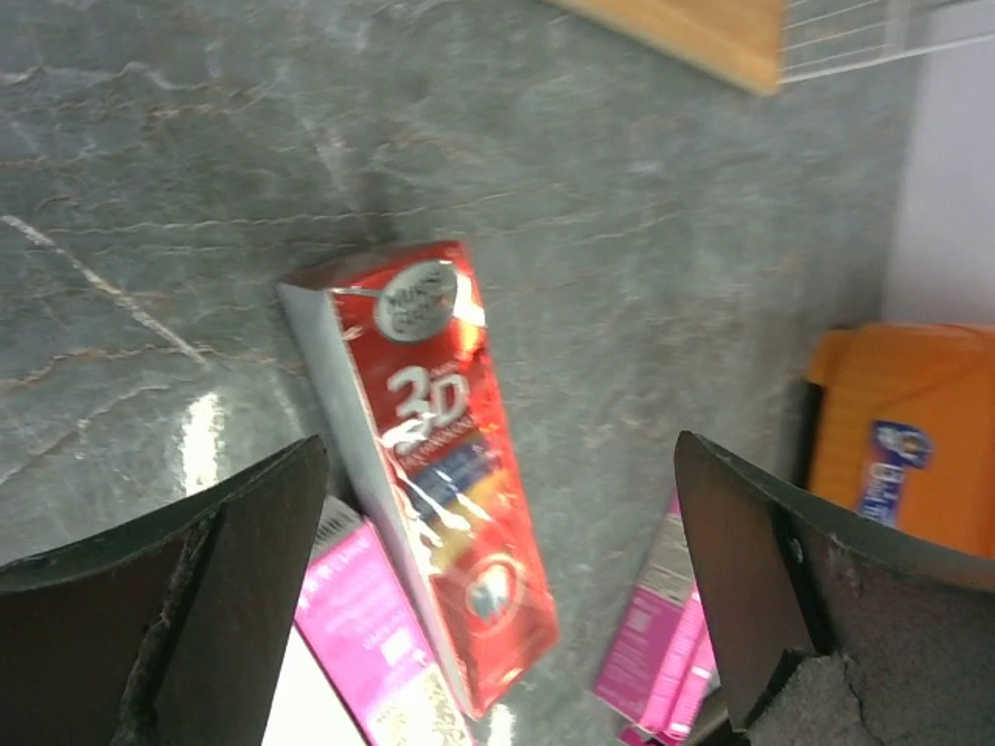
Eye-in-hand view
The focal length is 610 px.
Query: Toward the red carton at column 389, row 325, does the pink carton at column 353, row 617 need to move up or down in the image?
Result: Up
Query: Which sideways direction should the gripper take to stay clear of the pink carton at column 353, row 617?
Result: Right
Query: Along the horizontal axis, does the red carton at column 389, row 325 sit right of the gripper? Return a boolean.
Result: False
